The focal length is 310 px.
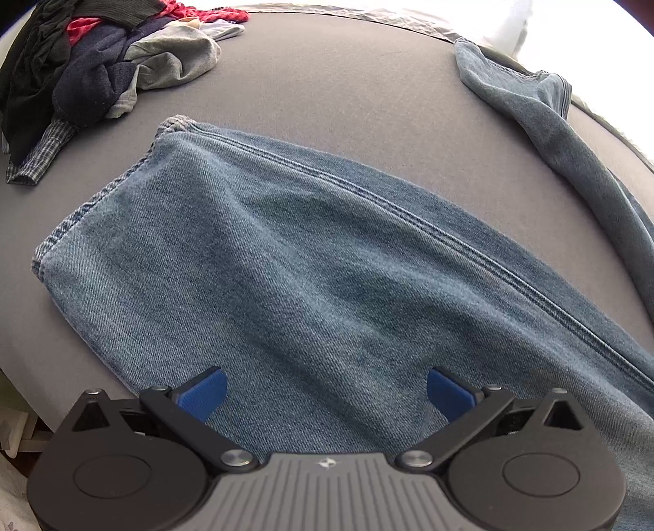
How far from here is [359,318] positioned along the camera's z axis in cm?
16.0

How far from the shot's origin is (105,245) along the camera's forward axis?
18.1 centimetres

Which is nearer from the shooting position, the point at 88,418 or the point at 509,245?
the point at 88,418

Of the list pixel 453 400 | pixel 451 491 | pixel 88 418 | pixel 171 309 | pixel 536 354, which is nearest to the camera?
pixel 451 491

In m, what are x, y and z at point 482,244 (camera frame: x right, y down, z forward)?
(0.099, -0.032, 0.172)

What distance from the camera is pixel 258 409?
144 millimetres

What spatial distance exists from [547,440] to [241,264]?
160mm

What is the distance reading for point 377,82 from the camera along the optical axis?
0.284m

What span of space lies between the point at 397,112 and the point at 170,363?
0.292 metres

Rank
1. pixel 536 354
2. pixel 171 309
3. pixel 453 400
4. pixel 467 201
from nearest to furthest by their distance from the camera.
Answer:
pixel 453 400, pixel 536 354, pixel 171 309, pixel 467 201

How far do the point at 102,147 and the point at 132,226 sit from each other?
0.184 m

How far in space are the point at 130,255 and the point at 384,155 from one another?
0.209 metres

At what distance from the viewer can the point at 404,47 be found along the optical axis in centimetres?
34.0

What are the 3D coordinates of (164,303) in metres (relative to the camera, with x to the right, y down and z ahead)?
(-0.097, 0.005, 0.167)

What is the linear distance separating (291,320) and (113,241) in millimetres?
149

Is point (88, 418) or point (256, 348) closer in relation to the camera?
point (88, 418)

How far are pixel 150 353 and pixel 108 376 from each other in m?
0.043

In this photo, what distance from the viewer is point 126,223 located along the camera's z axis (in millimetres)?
185

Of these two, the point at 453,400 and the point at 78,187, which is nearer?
the point at 453,400

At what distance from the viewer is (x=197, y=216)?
0.594 ft

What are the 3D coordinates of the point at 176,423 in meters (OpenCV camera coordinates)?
(-0.040, 0.035, 0.071)

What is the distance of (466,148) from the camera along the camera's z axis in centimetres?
24.0

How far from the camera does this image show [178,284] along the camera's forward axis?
17.0 centimetres
